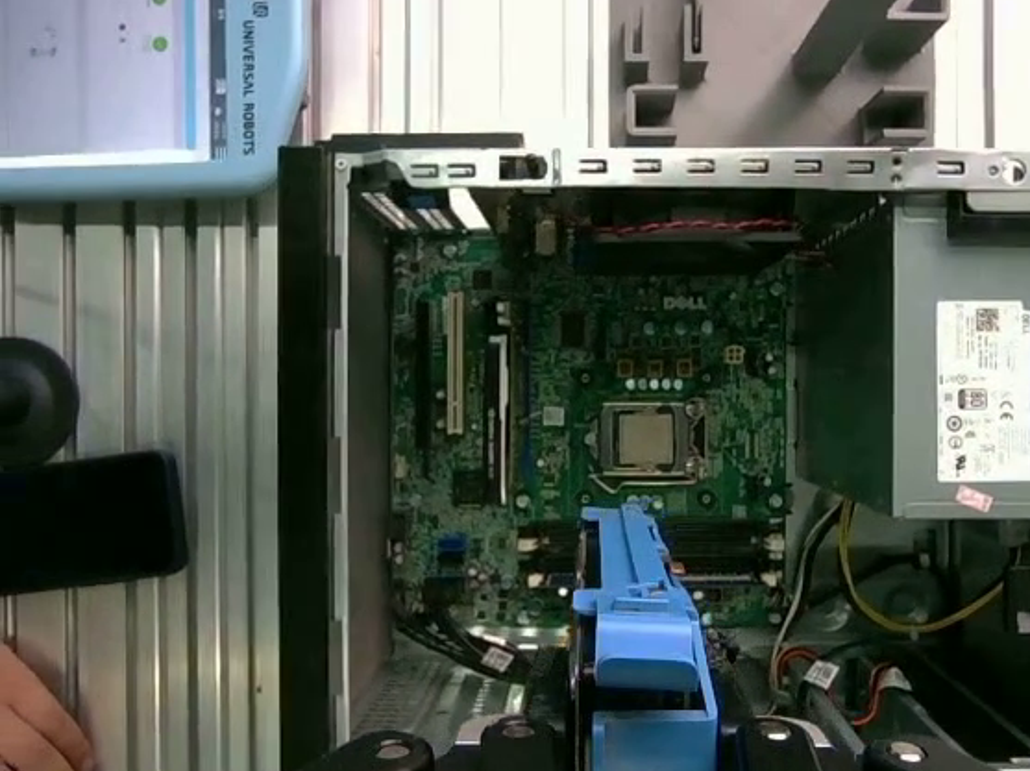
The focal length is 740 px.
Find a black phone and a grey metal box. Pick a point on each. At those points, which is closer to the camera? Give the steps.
Black phone: at (89, 522), depth ≈ 45.8 cm
Grey metal box: at (873, 383), depth ≈ 33.5 cm
Comparison: 33.5 < 45.8
Closer: grey metal box
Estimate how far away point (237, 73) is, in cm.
42.6
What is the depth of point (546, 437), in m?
0.45
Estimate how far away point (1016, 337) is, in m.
0.31
